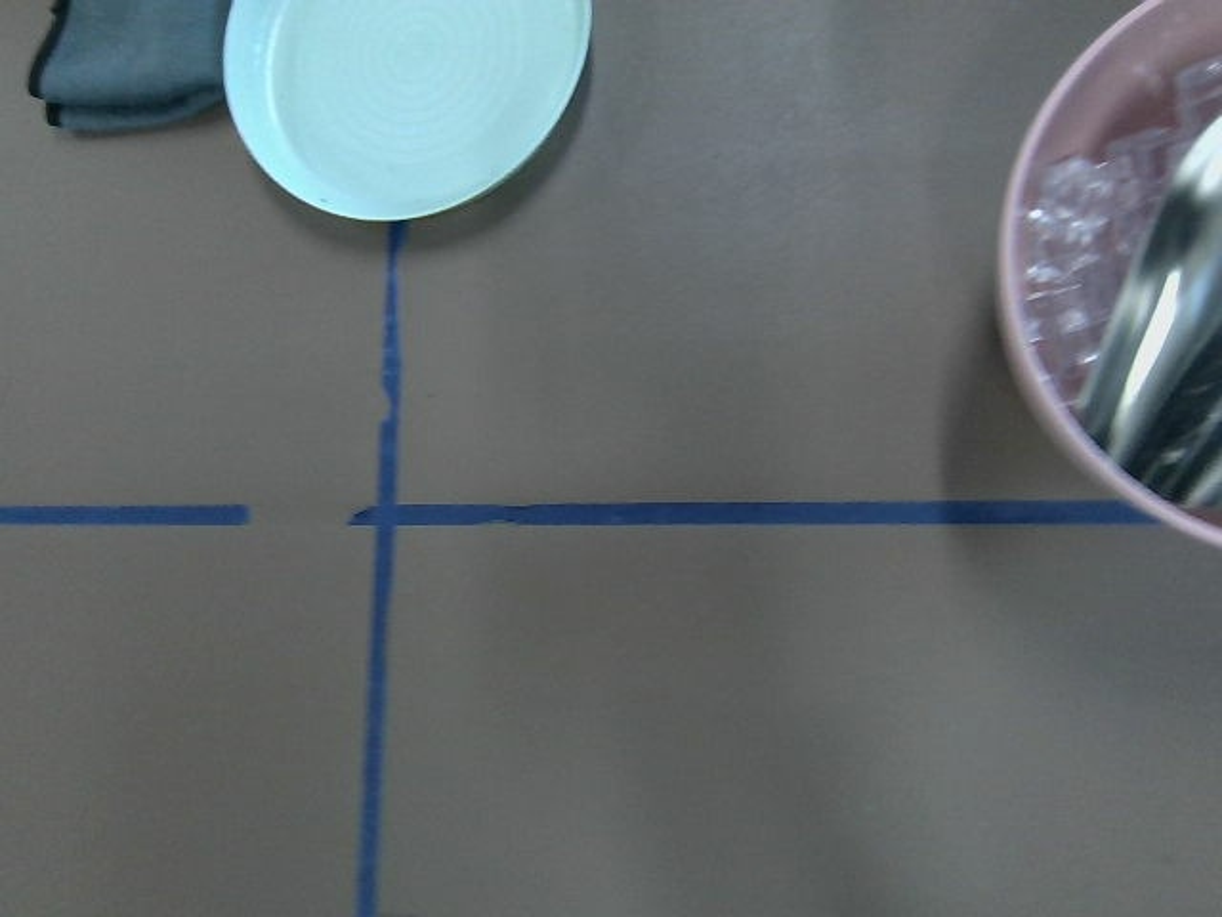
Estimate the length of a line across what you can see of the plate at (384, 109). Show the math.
Actual size ≈ 17.0 cm
Opposite edges: (231, 109), (564, 109)
Apparent size = 564 − 231 = 333 px
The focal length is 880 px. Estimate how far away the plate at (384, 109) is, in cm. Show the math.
Depth = focal length × actual size / apparent size = 880 × 17.0 / 333 = 44.9 cm
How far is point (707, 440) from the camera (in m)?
0.400
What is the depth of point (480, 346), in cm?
42.2
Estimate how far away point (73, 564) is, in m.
0.451
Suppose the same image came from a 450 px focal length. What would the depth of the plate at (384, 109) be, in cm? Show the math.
Depth = focal length × actual size / apparent size = 450 × 17.0 / 333 = 23.0 cm
